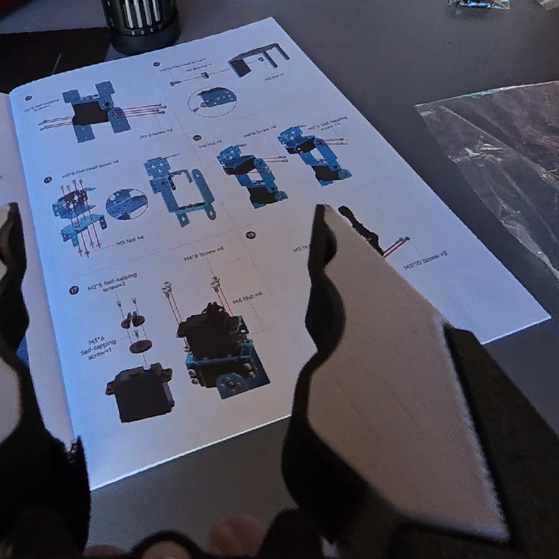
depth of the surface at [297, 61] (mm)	349
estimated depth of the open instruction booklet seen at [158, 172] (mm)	284
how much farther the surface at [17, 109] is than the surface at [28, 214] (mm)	54
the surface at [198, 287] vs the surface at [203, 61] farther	surface at [203, 61]
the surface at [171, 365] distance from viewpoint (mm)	219
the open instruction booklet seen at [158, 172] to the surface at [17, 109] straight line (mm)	128
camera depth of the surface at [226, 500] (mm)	194
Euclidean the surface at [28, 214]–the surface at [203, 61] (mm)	175
